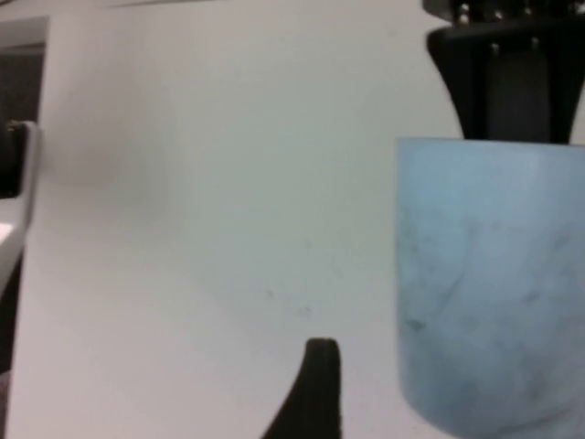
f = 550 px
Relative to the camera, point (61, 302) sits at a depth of 43.8 centimeters.
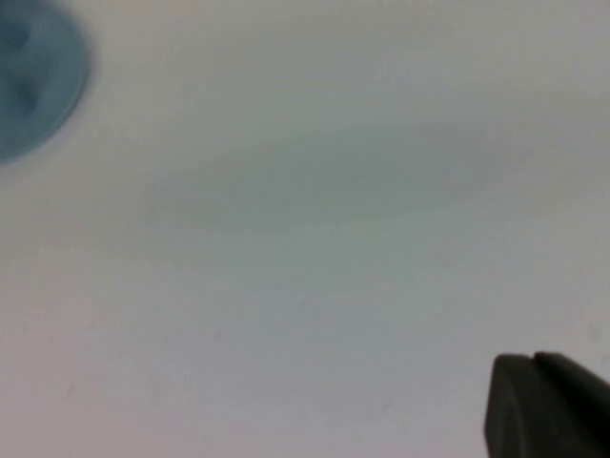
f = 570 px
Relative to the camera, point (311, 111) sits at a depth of 40.3 centimeters.
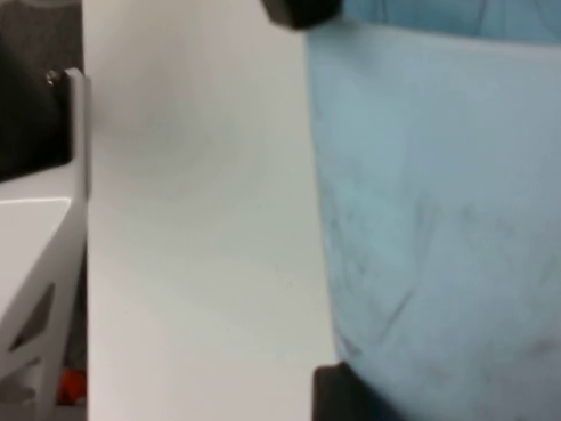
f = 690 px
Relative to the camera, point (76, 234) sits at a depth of 48.7 centimeters.
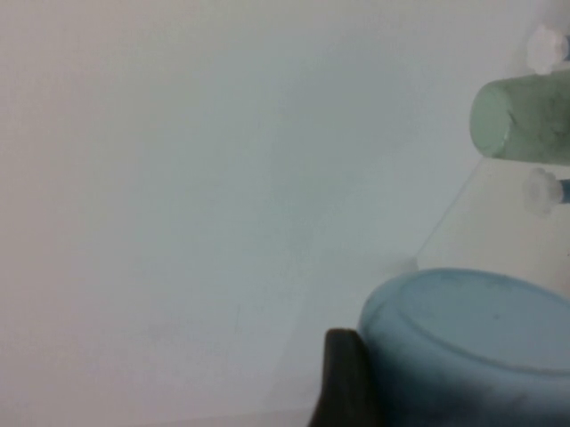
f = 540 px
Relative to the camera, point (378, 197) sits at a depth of 66.9 centimeters.
